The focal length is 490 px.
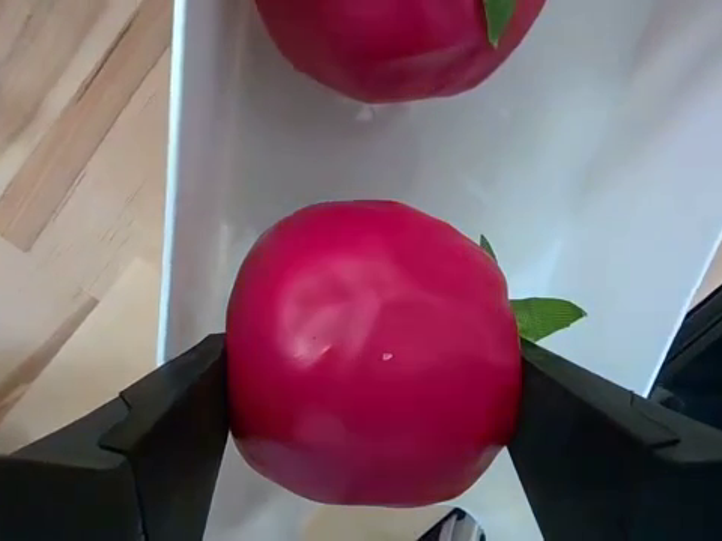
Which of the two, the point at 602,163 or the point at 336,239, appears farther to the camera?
the point at 602,163

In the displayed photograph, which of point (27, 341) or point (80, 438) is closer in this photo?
point (80, 438)

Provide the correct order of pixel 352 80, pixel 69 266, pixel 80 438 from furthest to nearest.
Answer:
pixel 69 266, pixel 352 80, pixel 80 438

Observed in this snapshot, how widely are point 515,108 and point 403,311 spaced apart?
0.12 m

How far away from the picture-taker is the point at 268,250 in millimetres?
91

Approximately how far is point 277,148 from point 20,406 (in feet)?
0.46

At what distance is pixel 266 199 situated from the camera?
0.16m

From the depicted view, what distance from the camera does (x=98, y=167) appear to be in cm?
14.9

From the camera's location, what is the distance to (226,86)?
14.6 centimetres

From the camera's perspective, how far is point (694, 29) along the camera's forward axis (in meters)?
0.17

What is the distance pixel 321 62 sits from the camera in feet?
0.35

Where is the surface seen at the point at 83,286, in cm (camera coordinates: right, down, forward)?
(-9.7, 0.6, 16.3)

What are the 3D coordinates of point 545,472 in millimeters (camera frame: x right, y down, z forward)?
(31, 34, 84)

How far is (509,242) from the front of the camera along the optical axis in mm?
188

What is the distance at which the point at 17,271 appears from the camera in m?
0.16

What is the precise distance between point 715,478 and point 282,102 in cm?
13.8

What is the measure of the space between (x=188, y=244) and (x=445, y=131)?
9.5 cm
